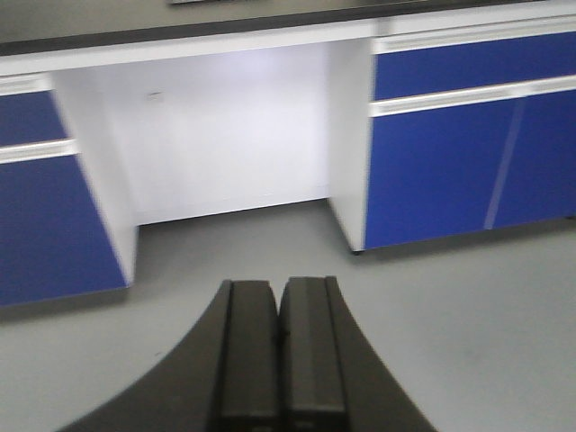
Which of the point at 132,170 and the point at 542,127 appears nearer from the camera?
the point at 542,127

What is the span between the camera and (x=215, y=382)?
7.5 cm

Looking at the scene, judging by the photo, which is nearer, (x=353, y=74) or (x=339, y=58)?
(x=353, y=74)

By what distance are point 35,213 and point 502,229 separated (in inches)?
51.99

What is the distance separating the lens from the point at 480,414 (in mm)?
927

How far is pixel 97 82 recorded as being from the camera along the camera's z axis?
120.7cm

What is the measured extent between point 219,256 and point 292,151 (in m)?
0.415

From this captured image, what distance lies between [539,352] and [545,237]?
454 millimetres

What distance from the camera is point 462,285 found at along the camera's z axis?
1.224 m

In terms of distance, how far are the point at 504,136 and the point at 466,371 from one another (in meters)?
0.585

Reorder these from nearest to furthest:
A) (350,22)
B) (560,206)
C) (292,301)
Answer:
(292,301), (350,22), (560,206)

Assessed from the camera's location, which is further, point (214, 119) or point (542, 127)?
point (214, 119)

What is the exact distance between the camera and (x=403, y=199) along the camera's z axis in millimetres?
1209

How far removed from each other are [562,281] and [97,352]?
123.5 centimetres

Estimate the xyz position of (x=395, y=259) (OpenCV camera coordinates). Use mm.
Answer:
(352, 185, 1327)

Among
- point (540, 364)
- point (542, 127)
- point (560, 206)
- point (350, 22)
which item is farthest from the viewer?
point (560, 206)

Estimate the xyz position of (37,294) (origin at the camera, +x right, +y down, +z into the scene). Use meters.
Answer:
(-0.636, 0.256, 1.182)

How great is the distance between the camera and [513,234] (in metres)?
1.378

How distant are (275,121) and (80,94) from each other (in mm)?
568

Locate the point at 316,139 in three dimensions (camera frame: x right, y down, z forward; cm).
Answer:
(12.6, -19.3, 144.9)

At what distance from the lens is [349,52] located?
1.082m

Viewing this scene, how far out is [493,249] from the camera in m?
1.329

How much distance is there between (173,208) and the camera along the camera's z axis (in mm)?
1501
